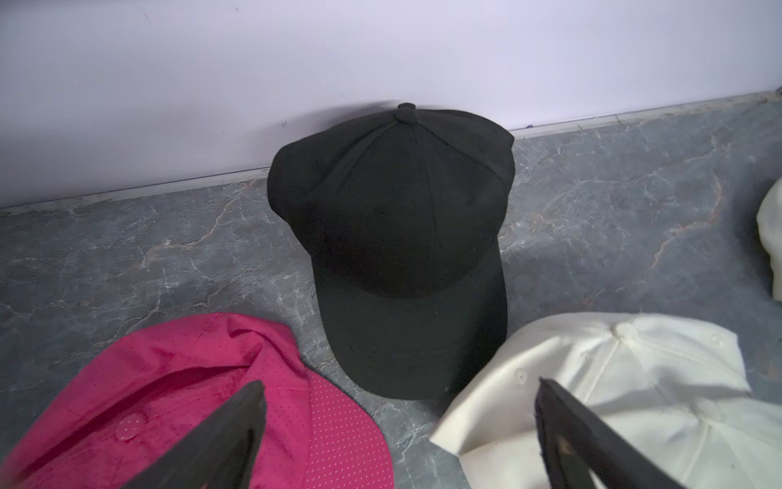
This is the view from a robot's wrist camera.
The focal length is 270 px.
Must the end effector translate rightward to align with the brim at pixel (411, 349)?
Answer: Yes.
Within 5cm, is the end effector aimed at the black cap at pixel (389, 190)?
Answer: Yes.
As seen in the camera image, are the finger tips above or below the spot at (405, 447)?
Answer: Above.
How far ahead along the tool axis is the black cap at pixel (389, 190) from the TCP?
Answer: 11.8cm.
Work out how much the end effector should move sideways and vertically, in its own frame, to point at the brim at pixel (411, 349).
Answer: 1.5cm right / 9.8cm down.
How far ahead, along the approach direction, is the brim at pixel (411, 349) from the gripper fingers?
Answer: 11.0cm.
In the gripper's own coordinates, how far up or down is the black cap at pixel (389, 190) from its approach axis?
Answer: 3.2cm up.
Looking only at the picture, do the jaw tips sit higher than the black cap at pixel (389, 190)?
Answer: No.
